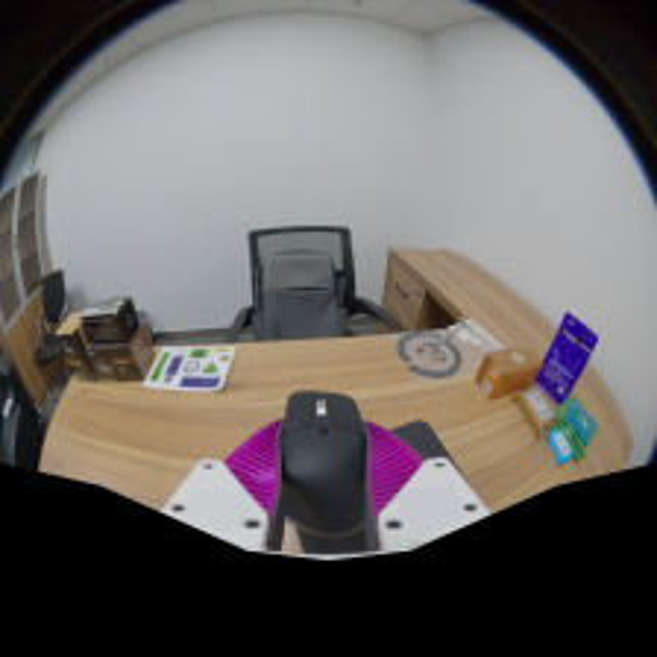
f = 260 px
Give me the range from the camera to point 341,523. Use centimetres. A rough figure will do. Point 341,523 sits about 11 cm away.
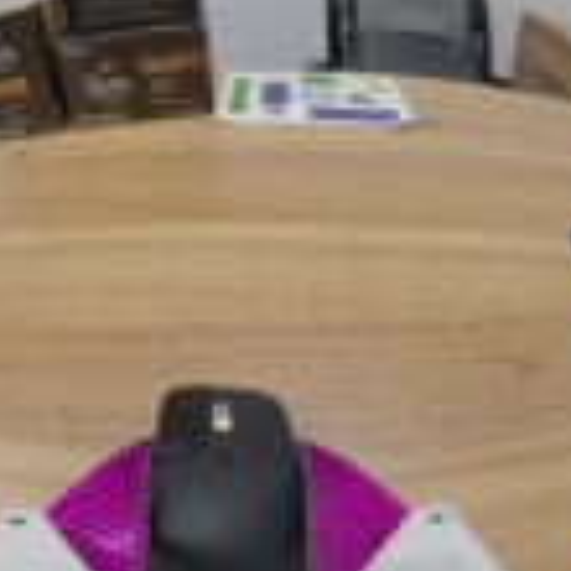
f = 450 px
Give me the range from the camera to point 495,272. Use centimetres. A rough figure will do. Point 495,272 sits about 30 cm away.
